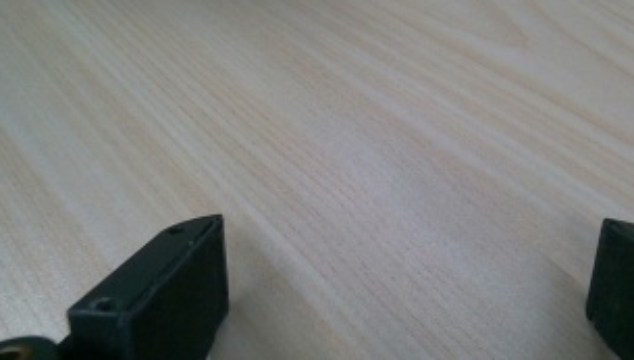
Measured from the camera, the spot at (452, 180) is 116 millimeters away.
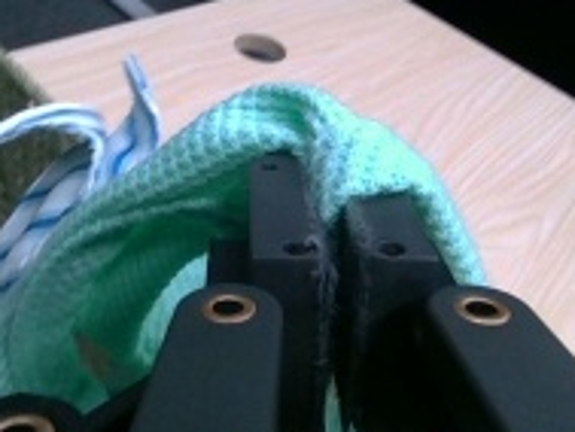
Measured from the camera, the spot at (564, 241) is 515 millimeters away.
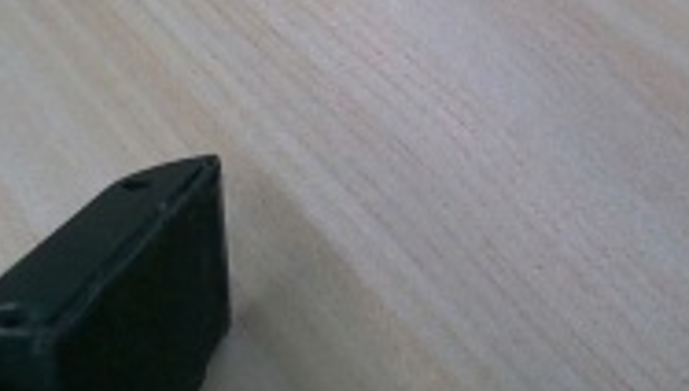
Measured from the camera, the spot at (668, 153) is 108 millimeters away.
